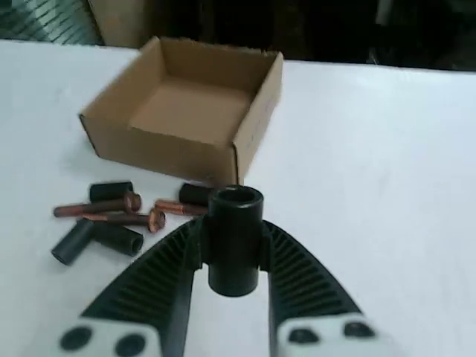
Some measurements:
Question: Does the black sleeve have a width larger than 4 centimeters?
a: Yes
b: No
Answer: b

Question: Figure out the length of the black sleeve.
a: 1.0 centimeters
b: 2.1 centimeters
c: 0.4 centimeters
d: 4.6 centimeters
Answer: d

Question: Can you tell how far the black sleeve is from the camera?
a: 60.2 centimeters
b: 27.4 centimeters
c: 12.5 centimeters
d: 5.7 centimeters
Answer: c

